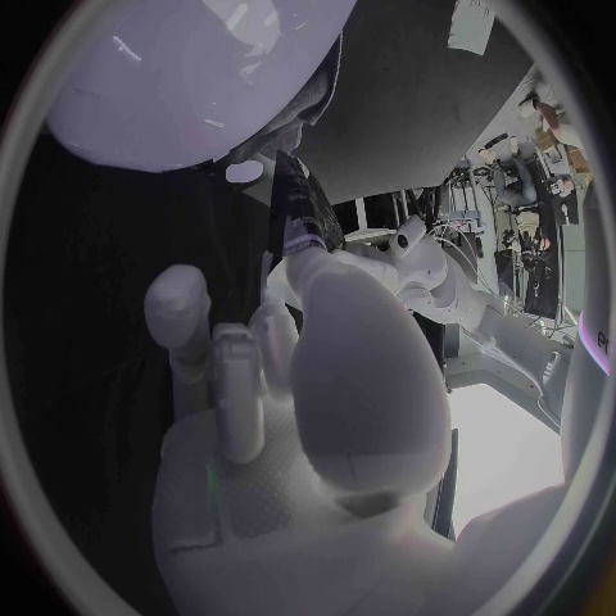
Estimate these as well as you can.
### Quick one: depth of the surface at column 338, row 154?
309 mm

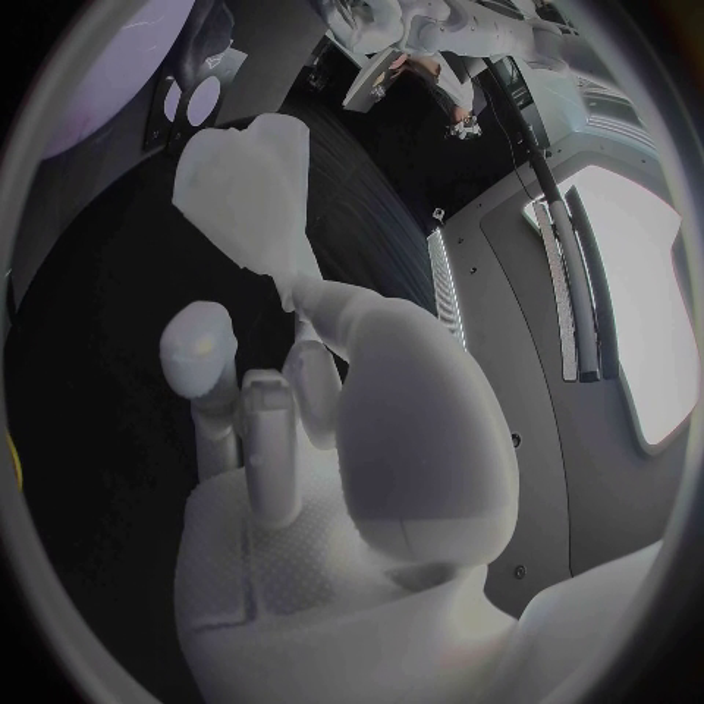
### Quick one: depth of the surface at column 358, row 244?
1201 mm

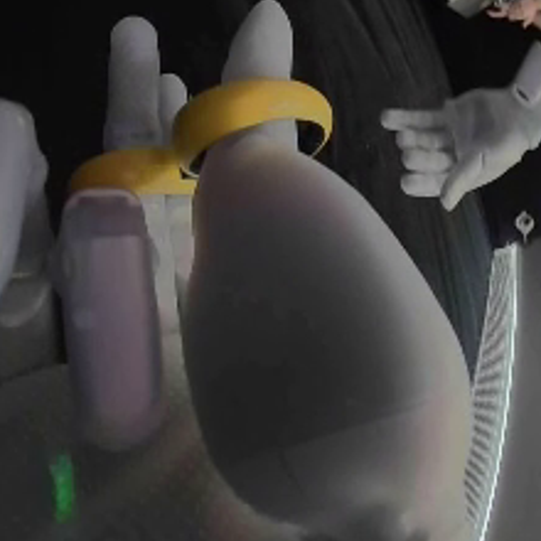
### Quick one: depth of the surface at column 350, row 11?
1152 mm

